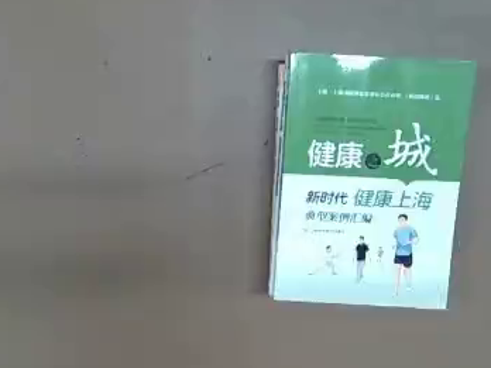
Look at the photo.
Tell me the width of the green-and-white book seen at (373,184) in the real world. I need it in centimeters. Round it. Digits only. 18
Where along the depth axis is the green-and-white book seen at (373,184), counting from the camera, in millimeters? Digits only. 524
